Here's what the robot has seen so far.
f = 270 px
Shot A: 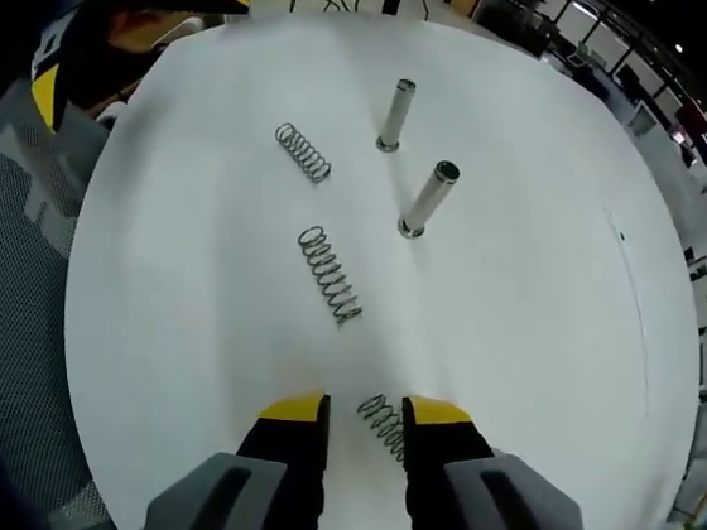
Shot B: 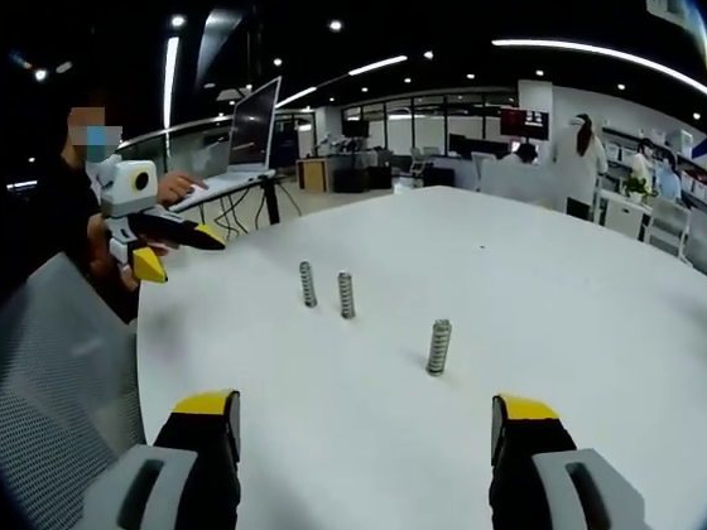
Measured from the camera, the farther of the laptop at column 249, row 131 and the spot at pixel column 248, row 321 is the laptop at column 249, row 131.
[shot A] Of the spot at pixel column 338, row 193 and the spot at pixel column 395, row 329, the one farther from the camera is the spot at pixel column 338, row 193.
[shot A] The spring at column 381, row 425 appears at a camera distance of 122 mm.
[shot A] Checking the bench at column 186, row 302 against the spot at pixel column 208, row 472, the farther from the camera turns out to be the bench at column 186, row 302.
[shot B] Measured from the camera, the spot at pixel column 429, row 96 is 5140 mm away.
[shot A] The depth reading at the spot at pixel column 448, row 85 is 239 mm.
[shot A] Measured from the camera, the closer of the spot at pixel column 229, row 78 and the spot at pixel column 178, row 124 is the spot at pixel column 178, row 124.
